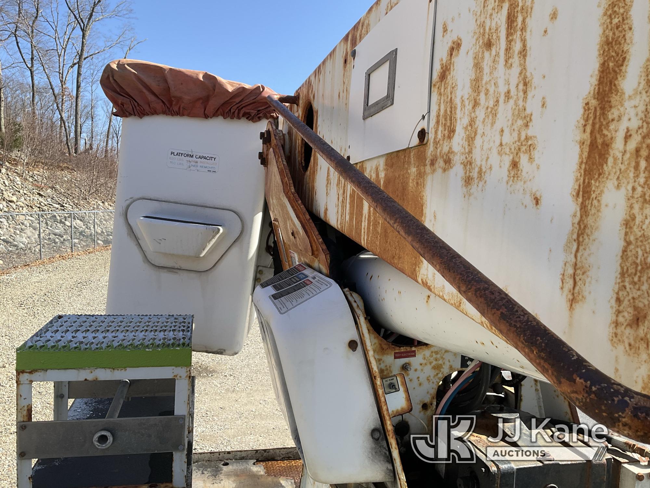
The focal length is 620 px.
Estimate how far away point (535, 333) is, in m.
0.937
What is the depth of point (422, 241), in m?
1.129
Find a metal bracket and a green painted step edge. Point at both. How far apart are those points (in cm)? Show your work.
Metal bracket: pixel (86, 430), depth ≈ 182.4 cm
Green painted step edge: pixel (102, 359), depth ≈ 188.8 cm
Difference in the image plane ≈ 20.0 cm
Depth difference = 188.8 - 182.4 = 6.4 cm
Total distance = √(difference in the image plane² + depth difference²) = √(20.0² + 6.4²) = 21.0 cm
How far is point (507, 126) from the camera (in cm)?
119.2
